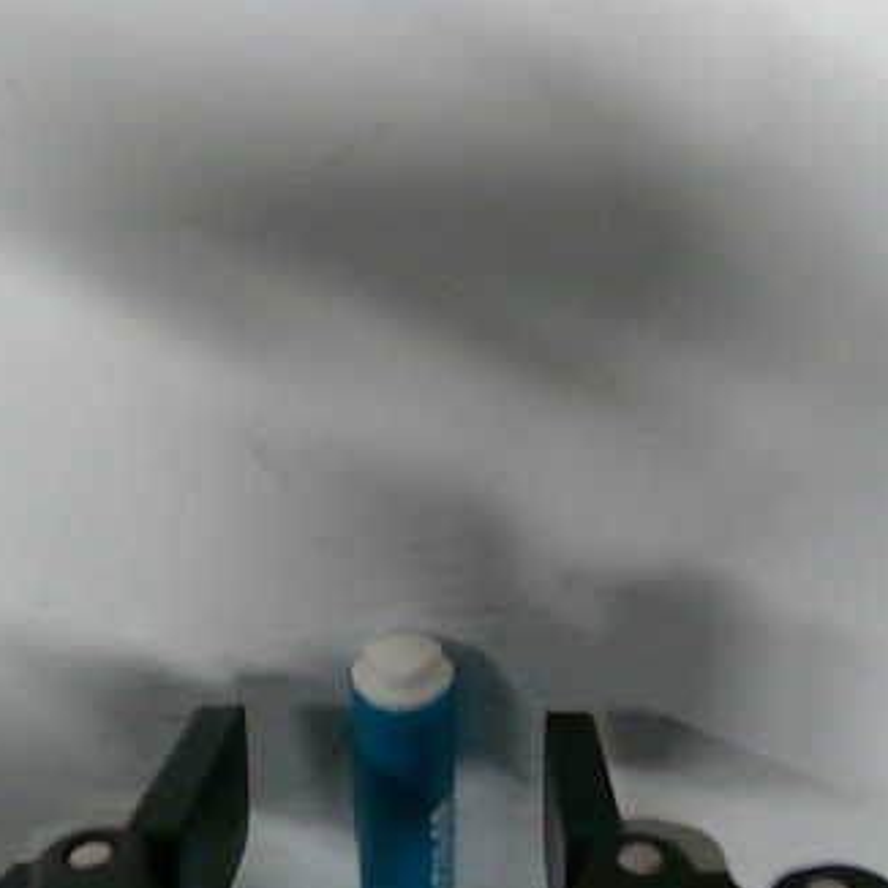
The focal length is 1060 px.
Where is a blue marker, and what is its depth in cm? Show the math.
Pixel: (401, 837)
Edge pixels: (358, 836), (453, 836)
Apparent span = 453 - 358 = 95 px
True span ≈ 1.5 cm
Depth = focal length · true span / apparent span = 1060 · 1.5 / 95 = 16.7 cm
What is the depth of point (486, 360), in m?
0.15
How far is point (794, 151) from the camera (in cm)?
14.2
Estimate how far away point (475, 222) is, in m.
0.15
